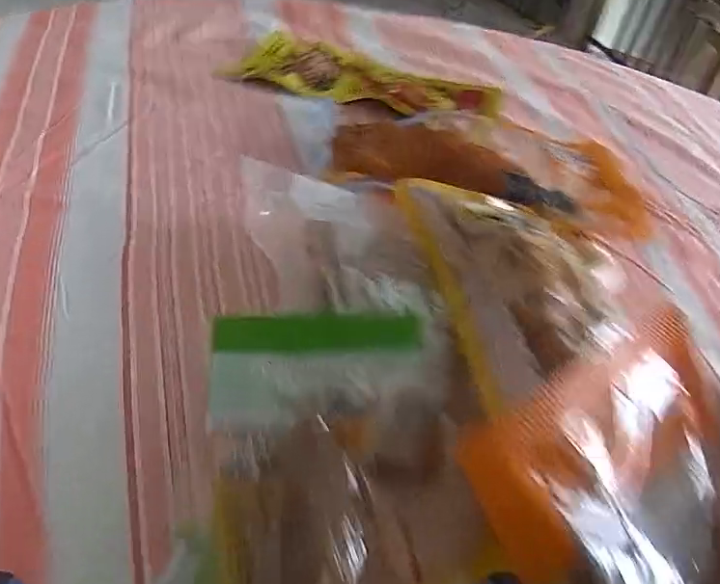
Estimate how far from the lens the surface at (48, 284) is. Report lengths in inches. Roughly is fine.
8 in.
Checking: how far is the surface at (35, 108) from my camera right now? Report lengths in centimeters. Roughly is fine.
28 cm.
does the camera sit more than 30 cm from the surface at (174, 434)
Nope.
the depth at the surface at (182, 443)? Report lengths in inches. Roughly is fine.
7 in.
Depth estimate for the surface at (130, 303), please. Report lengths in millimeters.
201 mm.
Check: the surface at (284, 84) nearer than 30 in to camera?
Yep.
